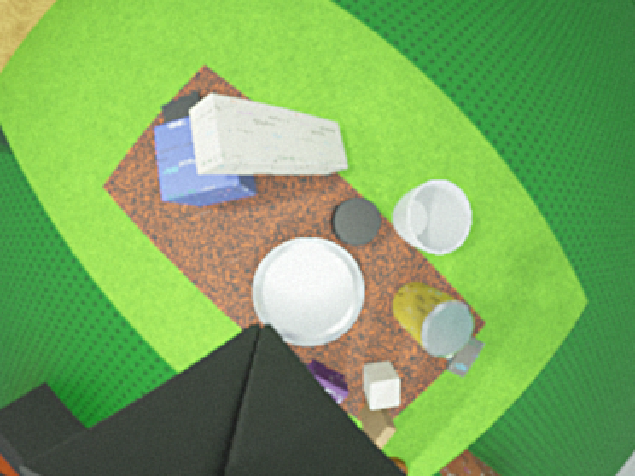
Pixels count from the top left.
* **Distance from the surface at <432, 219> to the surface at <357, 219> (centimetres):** 11.5
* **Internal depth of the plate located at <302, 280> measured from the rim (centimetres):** 0.9
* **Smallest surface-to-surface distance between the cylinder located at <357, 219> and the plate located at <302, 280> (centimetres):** 0.9
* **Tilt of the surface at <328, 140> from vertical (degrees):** 39
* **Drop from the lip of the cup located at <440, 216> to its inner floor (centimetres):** 9.7
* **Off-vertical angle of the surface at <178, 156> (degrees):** 90
